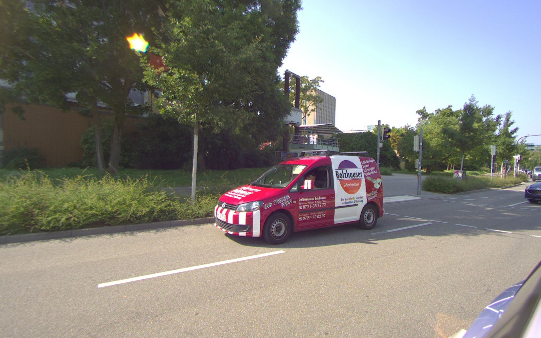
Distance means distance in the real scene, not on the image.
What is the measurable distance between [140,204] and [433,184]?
16.9 metres

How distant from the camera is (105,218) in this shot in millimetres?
6302

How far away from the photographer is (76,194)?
6.69 metres

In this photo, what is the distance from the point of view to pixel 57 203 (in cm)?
612

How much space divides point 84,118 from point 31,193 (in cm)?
1931

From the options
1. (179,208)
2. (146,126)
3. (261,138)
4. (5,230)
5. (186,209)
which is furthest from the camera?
(146,126)

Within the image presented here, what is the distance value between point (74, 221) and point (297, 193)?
15.5ft

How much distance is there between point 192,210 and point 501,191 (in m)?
20.3

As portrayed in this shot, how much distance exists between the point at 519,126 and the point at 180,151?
103ft

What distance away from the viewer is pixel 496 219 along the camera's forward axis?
8327 mm

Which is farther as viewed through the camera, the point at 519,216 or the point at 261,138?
the point at 261,138

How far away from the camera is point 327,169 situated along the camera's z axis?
693 centimetres

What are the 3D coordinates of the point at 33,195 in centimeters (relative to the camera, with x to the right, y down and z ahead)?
(-512, 55, 607)

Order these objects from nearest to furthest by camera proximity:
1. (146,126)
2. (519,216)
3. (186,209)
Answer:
(186,209), (519,216), (146,126)

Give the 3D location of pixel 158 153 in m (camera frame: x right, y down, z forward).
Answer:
(-9.84, -1.26, 24.90)

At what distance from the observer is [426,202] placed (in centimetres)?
1190

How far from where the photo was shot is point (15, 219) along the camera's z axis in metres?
5.52

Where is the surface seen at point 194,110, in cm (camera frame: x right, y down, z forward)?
(-214, -157, 791)

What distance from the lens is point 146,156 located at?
2479 cm

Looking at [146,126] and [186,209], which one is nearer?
[186,209]

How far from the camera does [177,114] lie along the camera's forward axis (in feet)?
26.9

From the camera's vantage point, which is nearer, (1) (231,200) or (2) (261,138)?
(1) (231,200)

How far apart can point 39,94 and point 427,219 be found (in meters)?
15.3
